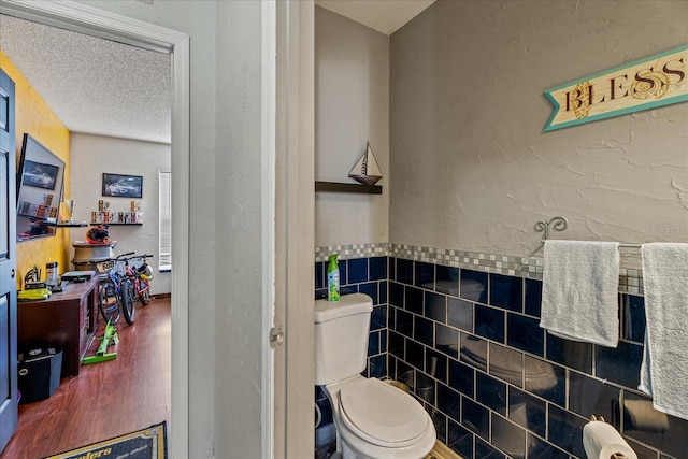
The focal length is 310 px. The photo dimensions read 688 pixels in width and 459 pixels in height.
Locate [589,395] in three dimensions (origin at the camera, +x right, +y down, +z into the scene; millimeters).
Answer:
(892, 601, 1132)

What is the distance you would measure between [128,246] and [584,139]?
554 cm

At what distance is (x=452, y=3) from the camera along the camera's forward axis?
5.36ft

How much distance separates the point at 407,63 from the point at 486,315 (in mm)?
1493

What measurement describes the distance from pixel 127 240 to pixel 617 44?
5.65 metres

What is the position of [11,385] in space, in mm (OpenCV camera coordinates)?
(-1938, 908, 1815)

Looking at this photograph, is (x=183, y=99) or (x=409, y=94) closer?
(x=183, y=99)

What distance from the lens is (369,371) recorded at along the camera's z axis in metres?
1.93

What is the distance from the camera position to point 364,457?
1.22 metres

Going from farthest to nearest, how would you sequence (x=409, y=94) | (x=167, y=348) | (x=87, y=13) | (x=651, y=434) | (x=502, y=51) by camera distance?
(x=167, y=348)
(x=409, y=94)
(x=502, y=51)
(x=87, y=13)
(x=651, y=434)

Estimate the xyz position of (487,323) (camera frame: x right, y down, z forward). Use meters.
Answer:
(0.67, 0.44, 1.46)

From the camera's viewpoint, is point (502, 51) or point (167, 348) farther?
point (167, 348)

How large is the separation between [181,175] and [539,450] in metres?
1.90

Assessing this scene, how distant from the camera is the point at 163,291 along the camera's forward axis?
501cm

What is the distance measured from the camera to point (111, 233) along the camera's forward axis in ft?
15.2

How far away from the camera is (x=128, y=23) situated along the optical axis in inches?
49.5

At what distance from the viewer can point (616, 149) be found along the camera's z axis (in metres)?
1.08

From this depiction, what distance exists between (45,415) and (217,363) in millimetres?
1706

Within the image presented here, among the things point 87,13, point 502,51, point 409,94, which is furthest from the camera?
point 409,94

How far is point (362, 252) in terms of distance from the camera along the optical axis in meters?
1.91

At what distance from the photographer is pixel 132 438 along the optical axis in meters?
1.86

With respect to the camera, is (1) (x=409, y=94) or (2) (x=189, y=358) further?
(1) (x=409, y=94)

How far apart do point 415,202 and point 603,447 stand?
4.15 feet
